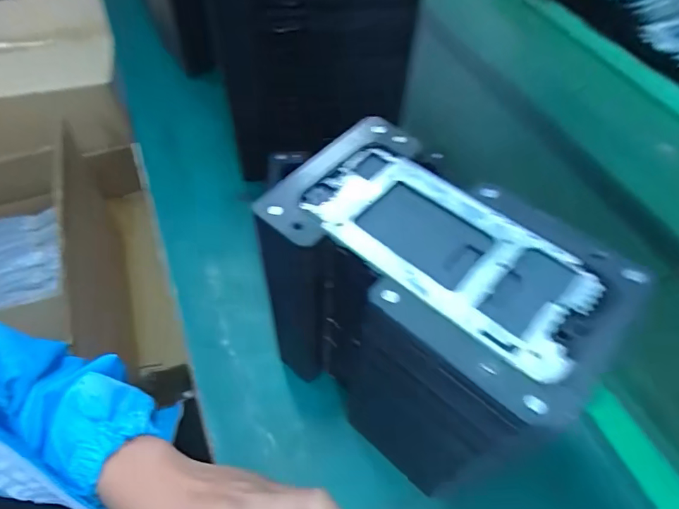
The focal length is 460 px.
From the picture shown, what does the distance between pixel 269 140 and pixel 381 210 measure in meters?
0.292

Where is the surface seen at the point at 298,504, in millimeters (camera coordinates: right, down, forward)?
(-24, 148, 272)

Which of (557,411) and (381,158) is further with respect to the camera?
(381,158)

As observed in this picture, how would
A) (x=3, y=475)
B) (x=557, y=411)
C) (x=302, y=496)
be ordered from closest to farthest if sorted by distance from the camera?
(x=557, y=411)
(x=3, y=475)
(x=302, y=496)

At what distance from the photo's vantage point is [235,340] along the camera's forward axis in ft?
1.445

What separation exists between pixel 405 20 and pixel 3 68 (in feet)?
2.587

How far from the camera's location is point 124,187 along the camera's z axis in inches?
34.21

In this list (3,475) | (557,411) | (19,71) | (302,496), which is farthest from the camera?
(19,71)

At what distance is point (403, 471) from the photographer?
38.0 centimetres

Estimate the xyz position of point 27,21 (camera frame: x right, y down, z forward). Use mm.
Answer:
(-573, -428, 808)

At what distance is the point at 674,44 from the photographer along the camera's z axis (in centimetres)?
73.5

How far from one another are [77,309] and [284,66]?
1.796 ft

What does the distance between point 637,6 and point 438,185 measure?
2.361ft

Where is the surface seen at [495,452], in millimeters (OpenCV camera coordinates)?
(122, 157, 372)

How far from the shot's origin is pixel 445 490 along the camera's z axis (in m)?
0.369

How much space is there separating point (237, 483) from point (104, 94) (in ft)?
2.109

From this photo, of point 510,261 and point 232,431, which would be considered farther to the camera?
point 232,431

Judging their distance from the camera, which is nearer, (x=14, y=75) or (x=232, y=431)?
(x=232, y=431)

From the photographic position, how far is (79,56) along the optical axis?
0.800 metres

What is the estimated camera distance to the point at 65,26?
0.784 meters

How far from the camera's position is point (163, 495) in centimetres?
29.5

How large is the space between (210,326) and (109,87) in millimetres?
497

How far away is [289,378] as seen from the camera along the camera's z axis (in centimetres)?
41.9
